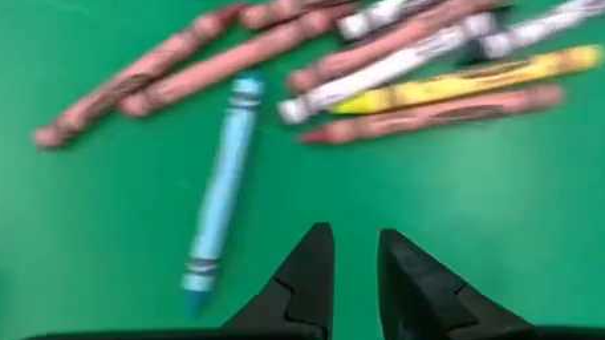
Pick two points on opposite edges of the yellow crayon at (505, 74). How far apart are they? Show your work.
Actual size: about 10.1 cm
Endpoints: (329, 111), (603, 54)
Size in the image = sqrt((603 - 329)^2 + (111 - 54)^2) = 280 px
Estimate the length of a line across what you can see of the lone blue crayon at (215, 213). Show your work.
Actual size: about 8.9 cm
Endpoints: (191, 309), (252, 73)
Size in the image = sqrt((252 - 191)^2 + (309 - 73)^2) = 244 px
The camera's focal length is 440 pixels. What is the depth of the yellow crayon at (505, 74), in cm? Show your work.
Distance = focal length * actual size / size in the image = 440 * 10.1 / 280 = 15.9 cm
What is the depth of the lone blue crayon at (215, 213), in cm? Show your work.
Distance = focal length * actual size / size in the image = 440 * 8.9 / 244 = 16.0 cm
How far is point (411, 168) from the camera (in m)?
0.157
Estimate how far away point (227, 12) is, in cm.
15.7
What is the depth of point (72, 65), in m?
0.165
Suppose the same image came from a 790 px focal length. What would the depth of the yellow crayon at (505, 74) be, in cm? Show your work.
Distance = focal length * actual size / size in the image = 790 * 10.1 / 280 = 28.5 cm
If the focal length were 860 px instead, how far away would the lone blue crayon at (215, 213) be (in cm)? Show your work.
Distance = focal length * actual size / size in the image = 860 * 8.9 / 244 = 31.4 cm
